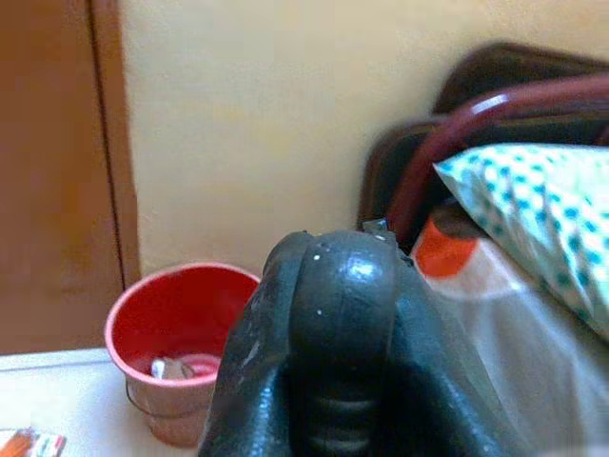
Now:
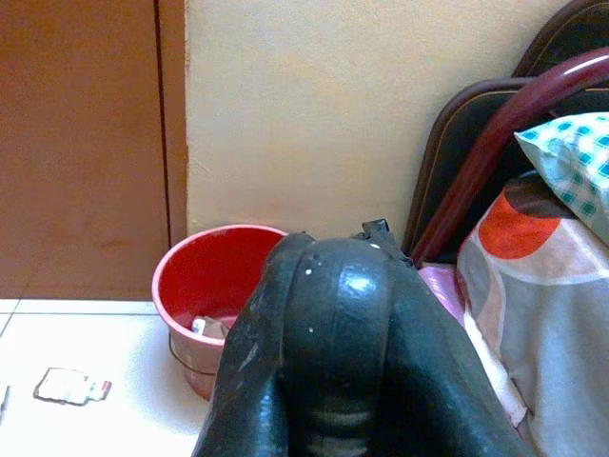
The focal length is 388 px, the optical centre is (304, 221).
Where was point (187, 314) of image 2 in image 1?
[144, 358]
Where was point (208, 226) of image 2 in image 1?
[162, 267]
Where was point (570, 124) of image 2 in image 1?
[477, 156]
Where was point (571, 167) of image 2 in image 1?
[481, 194]
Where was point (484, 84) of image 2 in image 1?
[407, 122]
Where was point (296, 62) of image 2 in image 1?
[234, 110]
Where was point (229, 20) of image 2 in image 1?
[168, 76]
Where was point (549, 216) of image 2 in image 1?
[469, 238]
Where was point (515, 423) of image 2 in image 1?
hidden
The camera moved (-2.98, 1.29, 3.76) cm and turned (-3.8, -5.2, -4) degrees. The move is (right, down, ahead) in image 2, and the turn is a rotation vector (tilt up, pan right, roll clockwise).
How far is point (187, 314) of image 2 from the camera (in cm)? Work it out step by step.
In image 1: (144, 358)
Lens distortion: small
Without the rotation = (144, 358) rotated by (3.8, 5.2, 4) degrees = (179, 316)
Disparity in x = 179 - 187 = -8 px, too small to triangulate
Depth by eye ~ 80.7 cm
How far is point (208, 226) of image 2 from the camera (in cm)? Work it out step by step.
In image 1: (162, 267)
Lens distortion: small
Without the rotation = (162, 267) rotated by (3.8, 5.2, 4) degrees = (199, 232)
Disparity in x = 199 - 208 = -9 px, too small to triangulate
Depth by eye ~ 78.7 cm
